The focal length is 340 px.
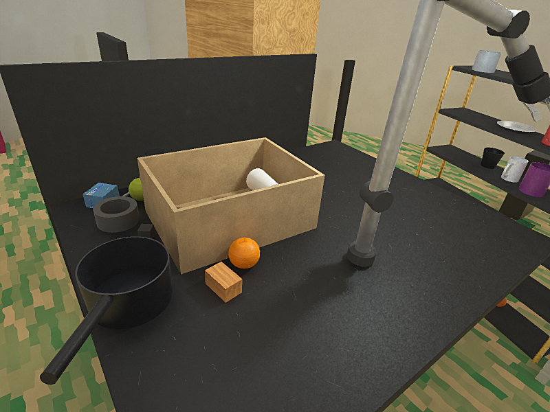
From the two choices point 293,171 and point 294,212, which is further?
point 293,171

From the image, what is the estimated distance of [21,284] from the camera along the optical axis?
161.7cm

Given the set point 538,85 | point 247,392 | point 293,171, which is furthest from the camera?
point 293,171

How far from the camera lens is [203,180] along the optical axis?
1034 mm

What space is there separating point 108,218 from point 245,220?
363 mm

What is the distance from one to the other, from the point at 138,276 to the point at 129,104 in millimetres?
701

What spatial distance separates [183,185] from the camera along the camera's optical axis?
39.56 inches

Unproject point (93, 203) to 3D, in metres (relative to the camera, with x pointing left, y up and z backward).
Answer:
(0.522, 0.007, -0.975)

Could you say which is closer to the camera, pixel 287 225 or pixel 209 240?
pixel 209 240

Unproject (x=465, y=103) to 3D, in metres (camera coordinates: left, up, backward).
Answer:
(-0.971, 0.525, -1.730)

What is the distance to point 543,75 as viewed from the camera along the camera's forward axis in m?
0.752

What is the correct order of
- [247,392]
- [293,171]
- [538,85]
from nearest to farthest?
[247,392] < [538,85] < [293,171]

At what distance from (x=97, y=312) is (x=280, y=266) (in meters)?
0.407

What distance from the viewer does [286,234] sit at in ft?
3.005

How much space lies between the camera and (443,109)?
5.516ft

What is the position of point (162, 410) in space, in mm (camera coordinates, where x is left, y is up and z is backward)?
(175, -318, -526)

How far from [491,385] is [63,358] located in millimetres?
1519

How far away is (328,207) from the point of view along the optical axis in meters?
1.076

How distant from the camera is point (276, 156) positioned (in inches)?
41.32

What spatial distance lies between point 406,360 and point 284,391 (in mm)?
237

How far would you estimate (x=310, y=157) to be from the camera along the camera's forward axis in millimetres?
1409

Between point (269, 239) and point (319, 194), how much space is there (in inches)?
7.11
